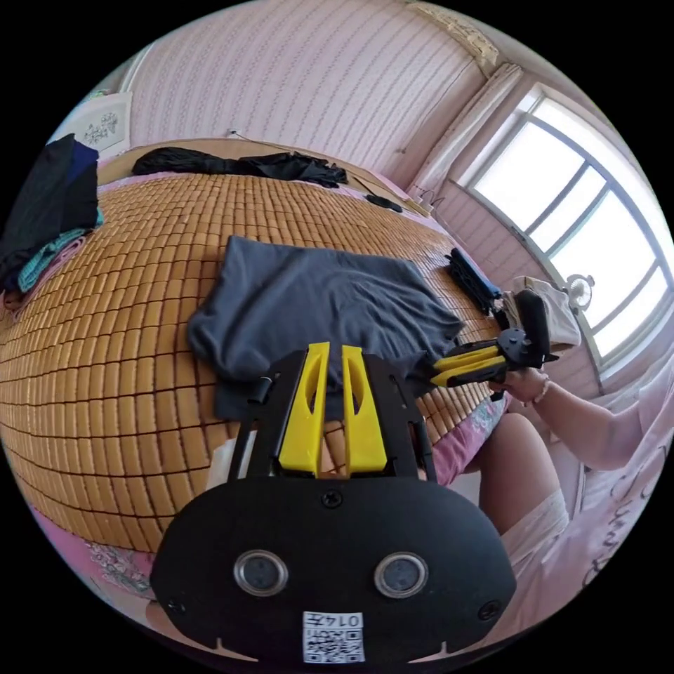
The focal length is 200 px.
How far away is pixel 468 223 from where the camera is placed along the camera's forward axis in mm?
1319

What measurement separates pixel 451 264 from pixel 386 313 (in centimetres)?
47.8

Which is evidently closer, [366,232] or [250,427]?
[250,427]

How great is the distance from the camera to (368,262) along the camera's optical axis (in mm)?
395

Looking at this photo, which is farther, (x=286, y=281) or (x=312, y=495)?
(x=286, y=281)

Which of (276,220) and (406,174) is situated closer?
(276,220)

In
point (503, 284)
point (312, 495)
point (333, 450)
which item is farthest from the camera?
point (503, 284)

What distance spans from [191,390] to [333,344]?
17.5 cm

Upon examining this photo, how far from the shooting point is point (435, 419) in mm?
268

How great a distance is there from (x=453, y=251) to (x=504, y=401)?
1.716 ft

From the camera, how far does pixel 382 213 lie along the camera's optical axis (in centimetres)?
69.6

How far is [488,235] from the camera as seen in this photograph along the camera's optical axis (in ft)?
3.979

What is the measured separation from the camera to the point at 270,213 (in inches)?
14.76

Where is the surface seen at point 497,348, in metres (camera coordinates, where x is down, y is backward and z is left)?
(0.007, -0.229, -0.224)

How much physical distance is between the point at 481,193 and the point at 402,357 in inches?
84.77

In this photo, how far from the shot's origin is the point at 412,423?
0.074 m

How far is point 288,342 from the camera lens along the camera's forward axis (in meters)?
0.230

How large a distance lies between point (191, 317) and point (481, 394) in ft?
1.731

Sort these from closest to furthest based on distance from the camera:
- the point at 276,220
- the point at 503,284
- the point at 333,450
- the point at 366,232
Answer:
the point at 333,450
the point at 276,220
the point at 366,232
the point at 503,284

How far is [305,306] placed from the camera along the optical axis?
0.271m

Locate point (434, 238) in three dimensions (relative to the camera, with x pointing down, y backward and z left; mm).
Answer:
(-523, -836, -471)

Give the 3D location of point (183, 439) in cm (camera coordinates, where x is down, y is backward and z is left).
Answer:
(8.6, -13.3, 14.2)
